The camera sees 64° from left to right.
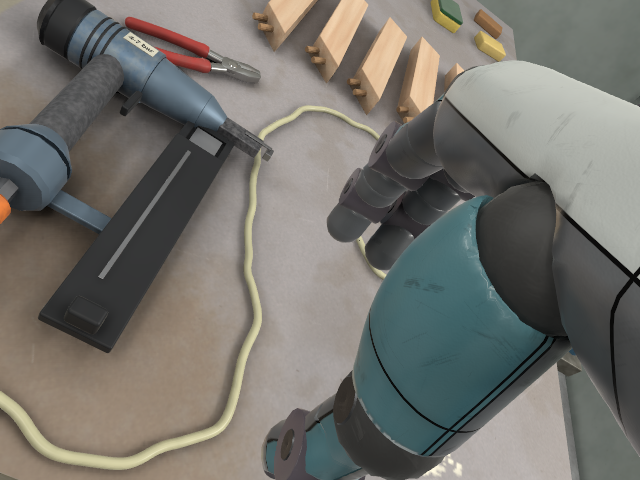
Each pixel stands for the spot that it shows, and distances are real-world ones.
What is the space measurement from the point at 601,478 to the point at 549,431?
149.7 cm

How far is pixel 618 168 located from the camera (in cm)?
8.1

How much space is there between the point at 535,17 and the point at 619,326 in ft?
9.398

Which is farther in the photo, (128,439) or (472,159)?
(128,439)

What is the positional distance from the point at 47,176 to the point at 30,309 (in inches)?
4.01

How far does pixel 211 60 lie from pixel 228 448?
1.574 feet

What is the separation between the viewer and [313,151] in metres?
0.671

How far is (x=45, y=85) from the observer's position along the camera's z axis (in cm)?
50.2

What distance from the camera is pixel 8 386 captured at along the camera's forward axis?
34.9 centimetres

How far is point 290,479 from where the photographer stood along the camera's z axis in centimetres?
15.0

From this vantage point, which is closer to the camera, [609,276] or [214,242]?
[609,276]

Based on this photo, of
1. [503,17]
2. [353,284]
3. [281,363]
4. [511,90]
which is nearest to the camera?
[511,90]

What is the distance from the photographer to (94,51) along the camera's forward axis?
1.643 feet

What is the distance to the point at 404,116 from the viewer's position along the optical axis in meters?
0.837

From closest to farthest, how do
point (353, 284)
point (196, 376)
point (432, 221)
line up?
1. point (432, 221)
2. point (196, 376)
3. point (353, 284)

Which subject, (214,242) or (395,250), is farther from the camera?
(214,242)

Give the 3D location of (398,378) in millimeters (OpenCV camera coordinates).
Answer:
(17, 29, 108)

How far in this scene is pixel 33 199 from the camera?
0.399 metres

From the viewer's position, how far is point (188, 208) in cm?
46.2

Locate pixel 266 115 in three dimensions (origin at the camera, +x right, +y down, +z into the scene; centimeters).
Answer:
(-6.9, -16.1, 66.0)

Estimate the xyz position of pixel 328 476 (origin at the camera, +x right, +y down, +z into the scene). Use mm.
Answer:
(2, 68, 147)

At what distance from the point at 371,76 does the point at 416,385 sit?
2.442 ft

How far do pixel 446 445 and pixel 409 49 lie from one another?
1.008 metres
